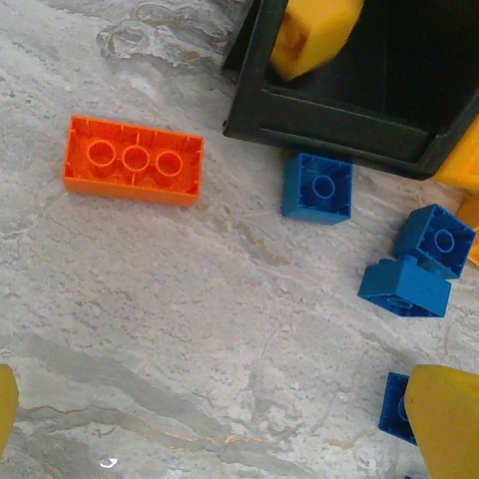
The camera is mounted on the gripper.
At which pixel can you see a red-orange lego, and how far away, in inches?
(134, 161), 7.6 inches

